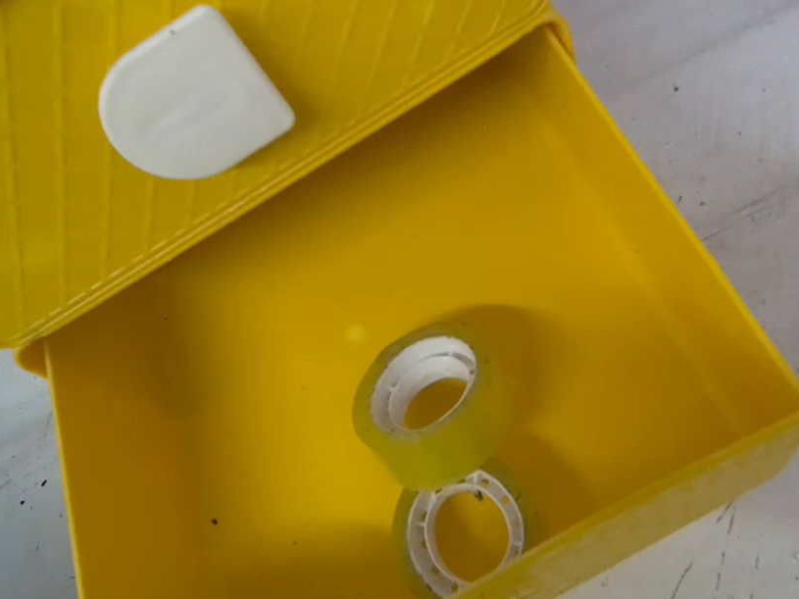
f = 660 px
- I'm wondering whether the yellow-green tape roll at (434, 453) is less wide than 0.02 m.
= Nope
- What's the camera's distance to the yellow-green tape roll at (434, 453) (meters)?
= 0.193
